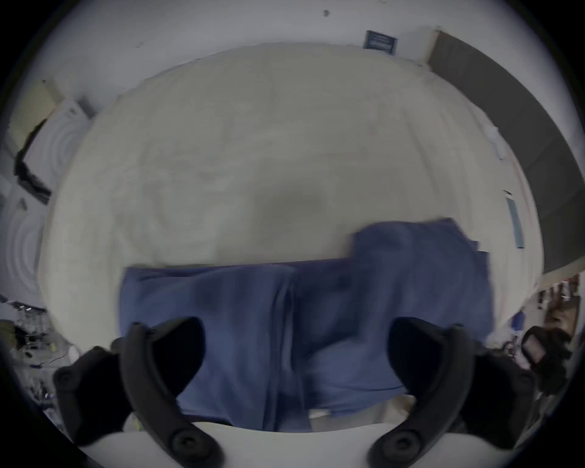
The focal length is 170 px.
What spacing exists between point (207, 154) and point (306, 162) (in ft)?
0.375

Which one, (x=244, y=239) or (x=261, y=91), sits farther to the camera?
(x=261, y=91)

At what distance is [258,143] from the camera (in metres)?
0.180

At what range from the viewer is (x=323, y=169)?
0.570ft

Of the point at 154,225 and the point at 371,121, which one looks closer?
the point at 154,225

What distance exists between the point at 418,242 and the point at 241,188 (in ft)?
0.630

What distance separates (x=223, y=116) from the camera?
19.4 cm

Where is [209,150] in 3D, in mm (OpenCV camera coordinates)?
(-99, -99, 175)

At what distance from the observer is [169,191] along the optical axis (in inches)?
6.24

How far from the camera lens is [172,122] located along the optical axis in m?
0.193

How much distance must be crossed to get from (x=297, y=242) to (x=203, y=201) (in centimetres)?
10.3

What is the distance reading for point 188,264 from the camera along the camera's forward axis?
0.146 metres

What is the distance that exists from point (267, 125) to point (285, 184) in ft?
0.308

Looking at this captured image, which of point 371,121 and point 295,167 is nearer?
point 295,167

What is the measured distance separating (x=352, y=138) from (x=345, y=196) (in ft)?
0.297

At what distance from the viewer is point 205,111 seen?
198mm

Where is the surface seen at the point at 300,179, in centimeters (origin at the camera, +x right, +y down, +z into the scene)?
(0.8, -5.6, 16.9)

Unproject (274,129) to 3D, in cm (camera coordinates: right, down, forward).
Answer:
(-2.2, -12.9, 18.7)

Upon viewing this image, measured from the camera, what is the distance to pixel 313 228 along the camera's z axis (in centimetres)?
15.6

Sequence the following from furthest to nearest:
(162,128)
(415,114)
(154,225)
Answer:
1. (415,114)
2. (162,128)
3. (154,225)

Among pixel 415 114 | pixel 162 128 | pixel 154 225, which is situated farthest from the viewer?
pixel 415 114

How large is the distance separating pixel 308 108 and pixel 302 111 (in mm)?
13

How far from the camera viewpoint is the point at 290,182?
0.548 feet
